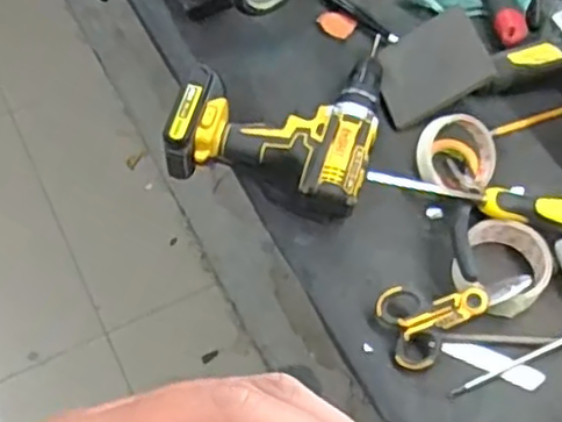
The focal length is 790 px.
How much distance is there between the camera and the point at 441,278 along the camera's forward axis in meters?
0.81

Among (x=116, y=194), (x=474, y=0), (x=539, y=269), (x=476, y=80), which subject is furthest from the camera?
(x=116, y=194)

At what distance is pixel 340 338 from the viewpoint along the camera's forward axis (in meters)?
0.78

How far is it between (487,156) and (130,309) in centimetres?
99.1

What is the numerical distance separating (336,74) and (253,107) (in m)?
0.12

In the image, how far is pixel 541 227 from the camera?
0.80 metres

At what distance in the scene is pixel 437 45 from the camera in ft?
2.98

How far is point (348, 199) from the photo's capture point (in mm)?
797

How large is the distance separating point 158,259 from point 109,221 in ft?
0.49

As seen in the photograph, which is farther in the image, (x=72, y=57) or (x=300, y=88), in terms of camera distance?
(x=72, y=57)

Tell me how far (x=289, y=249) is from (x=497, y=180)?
240 millimetres

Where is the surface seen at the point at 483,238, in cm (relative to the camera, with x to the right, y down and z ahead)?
(20.6, 2.8, 81.0)

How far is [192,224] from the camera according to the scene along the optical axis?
1718mm

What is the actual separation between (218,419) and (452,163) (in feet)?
2.29

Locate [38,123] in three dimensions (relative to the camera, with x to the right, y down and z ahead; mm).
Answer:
(-557, -200, 1814)

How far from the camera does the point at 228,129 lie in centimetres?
83.0

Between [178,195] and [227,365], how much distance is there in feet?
1.32

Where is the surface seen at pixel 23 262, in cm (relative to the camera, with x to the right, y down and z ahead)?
(-55.6, 11.1, 170.5)

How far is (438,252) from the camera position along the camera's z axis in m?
0.82

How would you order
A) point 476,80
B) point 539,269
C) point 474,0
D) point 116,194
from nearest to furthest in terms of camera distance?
point 539,269, point 476,80, point 474,0, point 116,194

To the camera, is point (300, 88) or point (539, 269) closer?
point (539, 269)

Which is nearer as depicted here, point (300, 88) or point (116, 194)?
point (300, 88)

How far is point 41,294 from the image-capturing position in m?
1.68
